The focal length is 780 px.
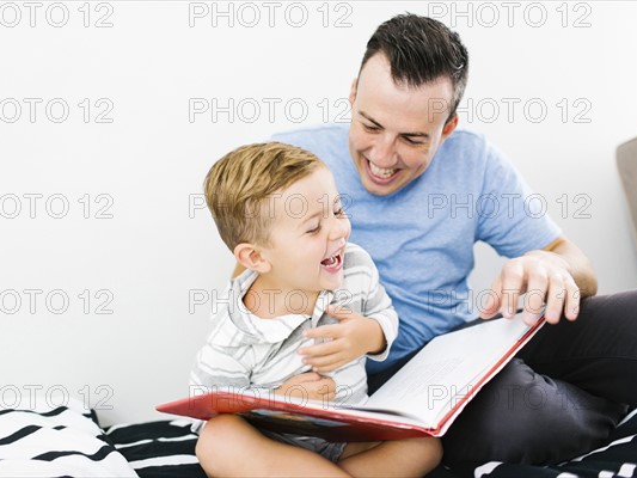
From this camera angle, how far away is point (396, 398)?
106 centimetres

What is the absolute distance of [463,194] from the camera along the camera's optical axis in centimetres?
147

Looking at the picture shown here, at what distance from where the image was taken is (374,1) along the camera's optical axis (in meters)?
1.73

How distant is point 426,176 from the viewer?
1481mm

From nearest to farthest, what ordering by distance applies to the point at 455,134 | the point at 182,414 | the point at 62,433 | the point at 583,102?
the point at 182,414 < the point at 62,433 < the point at 455,134 < the point at 583,102

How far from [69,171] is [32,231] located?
0.14 metres

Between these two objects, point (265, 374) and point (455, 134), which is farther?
point (455, 134)

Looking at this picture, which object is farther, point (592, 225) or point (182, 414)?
point (592, 225)

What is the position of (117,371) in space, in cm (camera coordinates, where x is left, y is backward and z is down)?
(43, -168, 28)

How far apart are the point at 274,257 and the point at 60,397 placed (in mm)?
699

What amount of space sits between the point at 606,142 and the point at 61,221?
1.28m

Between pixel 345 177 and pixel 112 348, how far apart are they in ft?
2.08

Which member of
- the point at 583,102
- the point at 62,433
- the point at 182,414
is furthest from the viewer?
the point at 583,102

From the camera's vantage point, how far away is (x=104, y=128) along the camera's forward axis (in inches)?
63.3

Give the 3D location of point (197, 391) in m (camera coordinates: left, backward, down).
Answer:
(0.18, -1.14, 0.22)

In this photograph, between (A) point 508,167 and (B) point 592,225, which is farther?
(B) point 592,225

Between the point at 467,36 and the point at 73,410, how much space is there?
117 centimetres

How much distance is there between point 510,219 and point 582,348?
0.30m

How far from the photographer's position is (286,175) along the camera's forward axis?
3.74 feet

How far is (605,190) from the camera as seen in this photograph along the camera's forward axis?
191cm

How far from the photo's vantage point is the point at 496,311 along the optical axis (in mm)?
1270

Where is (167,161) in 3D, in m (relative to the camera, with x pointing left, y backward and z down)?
(0.32, -1.64, -0.16)

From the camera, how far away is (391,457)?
1.12 meters
